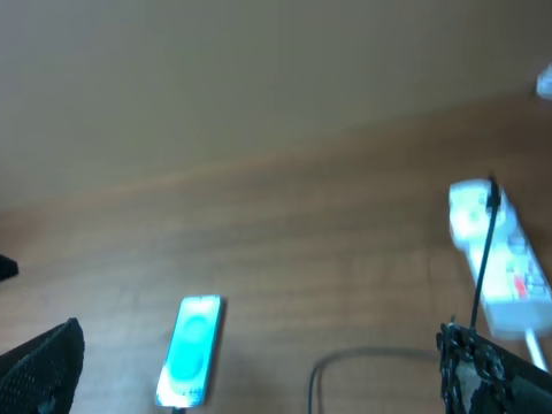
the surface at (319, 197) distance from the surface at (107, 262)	15.9 inches
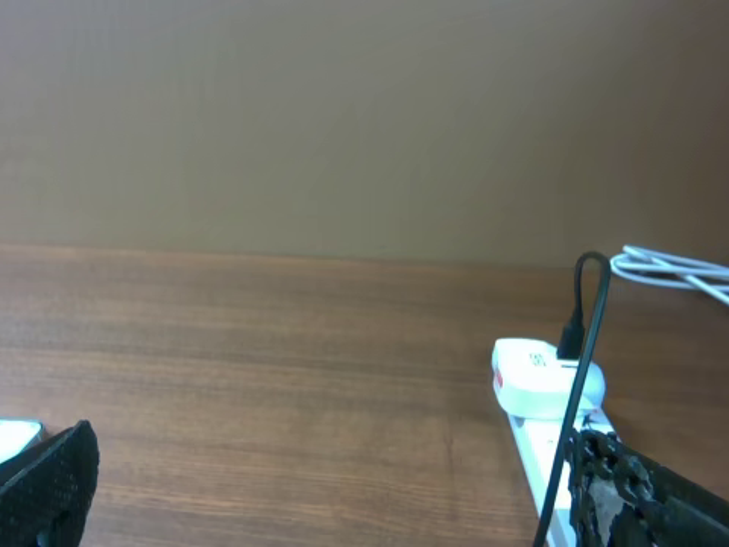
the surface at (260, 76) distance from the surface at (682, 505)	22.3 inches
